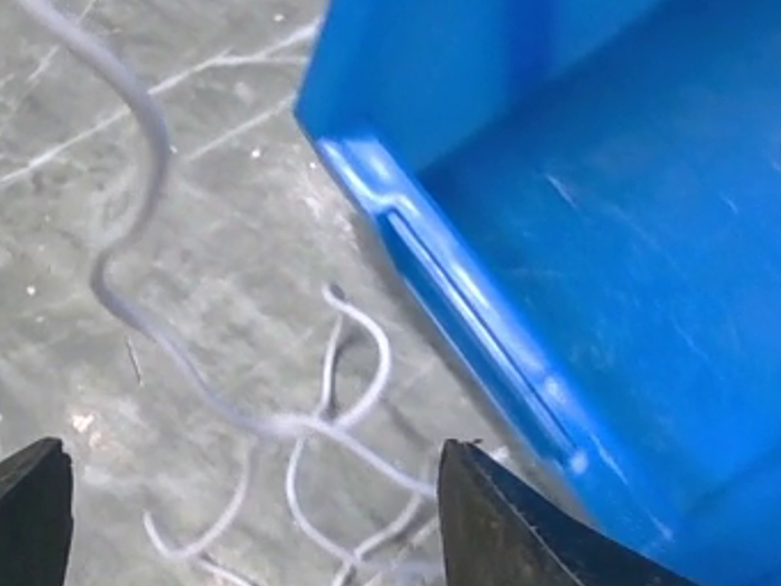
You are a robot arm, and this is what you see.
gripper lateral delta to the blue bin at x=653, y=93 - Right 114 mm.
the blue bin at x=653, y=93 forward offset from fingertips along the approach axis - 151 mm.
